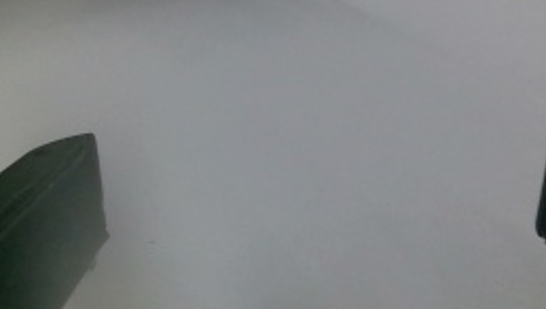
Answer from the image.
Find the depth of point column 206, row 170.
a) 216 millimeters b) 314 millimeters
a) 216 millimeters
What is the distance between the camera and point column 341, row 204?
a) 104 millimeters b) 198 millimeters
b) 198 millimeters
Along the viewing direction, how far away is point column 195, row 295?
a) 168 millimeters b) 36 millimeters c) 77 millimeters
a) 168 millimeters
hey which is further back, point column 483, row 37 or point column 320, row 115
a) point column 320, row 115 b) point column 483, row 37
b) point column 483, row 37
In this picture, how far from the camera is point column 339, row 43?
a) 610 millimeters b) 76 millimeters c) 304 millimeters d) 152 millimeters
c) 304 millimeters
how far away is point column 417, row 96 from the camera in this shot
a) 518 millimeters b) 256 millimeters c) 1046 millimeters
b) 256 millimeters
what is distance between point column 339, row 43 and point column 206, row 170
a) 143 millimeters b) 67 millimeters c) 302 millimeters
a) 143 millimeters
